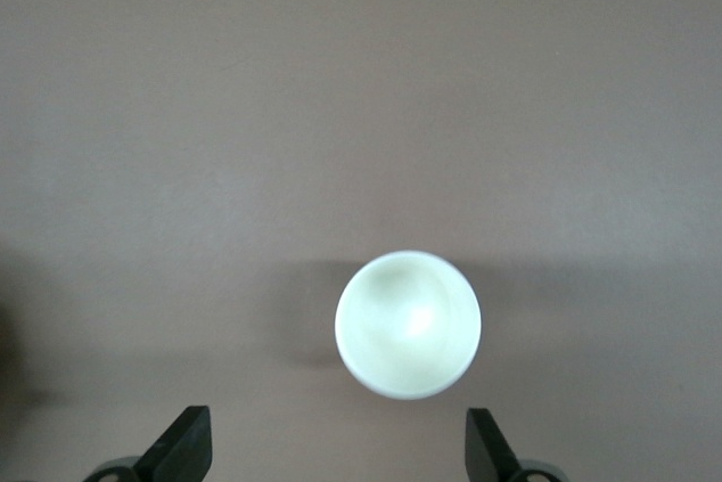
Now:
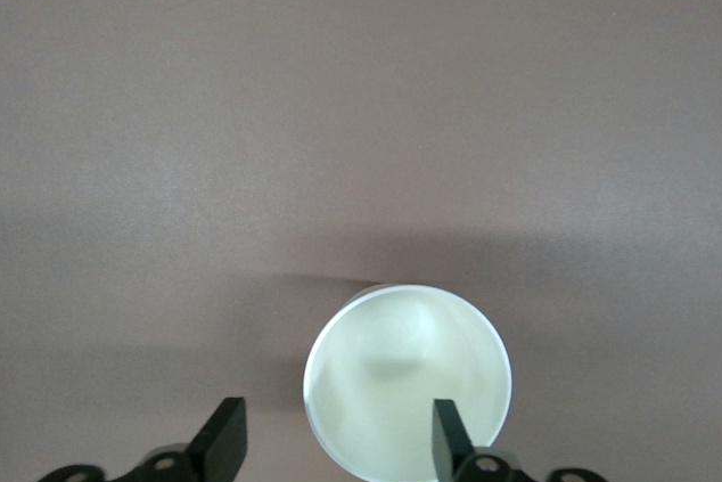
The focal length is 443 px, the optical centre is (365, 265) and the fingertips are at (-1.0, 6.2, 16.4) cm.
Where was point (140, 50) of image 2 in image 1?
[204, 99]
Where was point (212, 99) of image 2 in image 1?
[257, 131]
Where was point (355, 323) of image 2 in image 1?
[368, 295]
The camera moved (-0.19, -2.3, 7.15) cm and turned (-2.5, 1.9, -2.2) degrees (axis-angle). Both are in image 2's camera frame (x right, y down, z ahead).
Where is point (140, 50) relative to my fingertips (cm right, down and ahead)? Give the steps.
In image 1: (204, 99)
Lens distortion: small
With the camera's turn undone = (204, 99) rotated by (2.5, -1.9, 2.2) degrees = (191, 68)
Disparity in x = 191 - 140 = 51 px
Pixels from centre = 191 - 365 = -174 px
Depth = (focal length * move right - pixels from centre * move ahead) / disparity = (443 * (-0.19) - (-174) * 7.15) / 51 = (-84.17 - (-1244.1)) / 51 = 1159.93 / 51 = 22.7 cm
Right of the camera ≈ -11.7 cm
Down from the camera ≈ -11.2 cm
From the fingertips = (right, down, depth) - fingertips = (-11.7, -11.2, 22.7) - (-1.0, 6.2, 16.4) = (-10.7, -17.4, 6.3) cm
Between the fingers? no
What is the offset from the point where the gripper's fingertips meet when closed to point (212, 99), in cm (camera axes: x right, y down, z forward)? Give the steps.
In image 1: (257, 131)
Lens distortion: small
With the camera's turn undone = (257, 131) rotated by (2.5, -1.9, 2.2) degrees = (245, 104)
Disparity in x = 245 - 212 = 33 px
Pixels from centre = 245 - 365 = -120 px
Depth = (focal length * move right - pixels from centre * move ahead) / disparity = (443 * (-0.19) - (-120) * 7.15) / 33 = (-84.17 - (-858)) / 33 = 773.83 / 33 = 23.4 cm
Right of the camera = (x - centre x) * depth / focal length = (212 - 365) * 23.4 / 443 = -8.1 cm
Down from the camera = (y - centre y) * depth / focal length = (99 - 265) * 23.4 / 443 = -8.8 cm
From the fingertips = (right, down, depth) - fingertips = (-8.1, -8.8, 23.4) - (-1.0, 6.2, 16.4) = (-7.1, -15.0, 7.0) cm
Between the fingers? no
